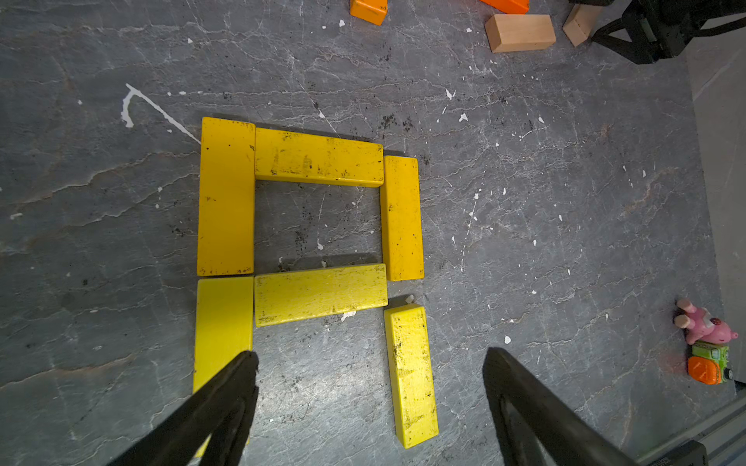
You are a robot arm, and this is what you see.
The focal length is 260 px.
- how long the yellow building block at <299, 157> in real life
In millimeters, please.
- 88 mm.
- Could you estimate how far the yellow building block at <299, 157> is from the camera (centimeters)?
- 17.6 cm.
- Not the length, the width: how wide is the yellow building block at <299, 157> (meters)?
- 0.031 m.
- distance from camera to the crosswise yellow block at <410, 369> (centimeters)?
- 19.2 cm.
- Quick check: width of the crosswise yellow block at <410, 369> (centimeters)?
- 3.2 cm.
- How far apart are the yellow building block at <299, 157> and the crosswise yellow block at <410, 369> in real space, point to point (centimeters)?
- 16.3 cm.
